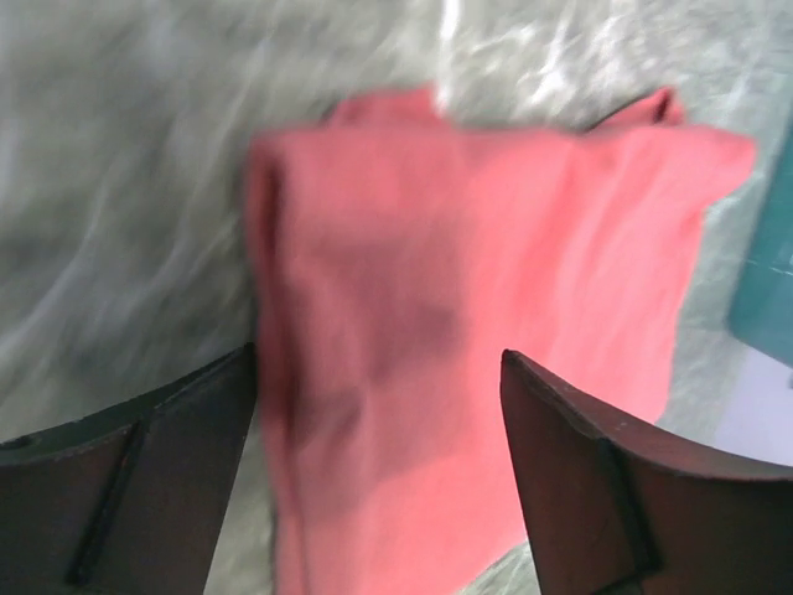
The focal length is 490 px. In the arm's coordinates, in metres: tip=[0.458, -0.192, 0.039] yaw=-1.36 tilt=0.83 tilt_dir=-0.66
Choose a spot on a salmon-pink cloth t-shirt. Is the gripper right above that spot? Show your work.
Salmon-pink cloth t-shirt: at (419, 247)
Spot straight below the gripper: (363, 351)
Offset right in the picture ≈ 0.021 m
Offset up in the picture ≈ 0.031 m
Picture right, in the arm's axes = (cos(yaw), sin(yaw)) = (cos(-1.36), sin(-1.36)) = (0.209, -0.978)
Picture up, in the arm's axes = (-sin(yaw), cos(yaw)) = (0.978, 0.209)
Move = offset right × picture right + offset up × picture up = 0.021 × (0.209, -0.978) + 0.031 × (0.978, 0.209) = (0.035, -0.014) m
Goal = tip + move = (0.458, -0.192) + (0.035, -0.014) = (0.493, -0.206) m
Length of the move = √(0.035² + (-0.014)²) = 0.038 m
Lined up (within 0.02 m)? 0.038 ≥ 0.02, so no
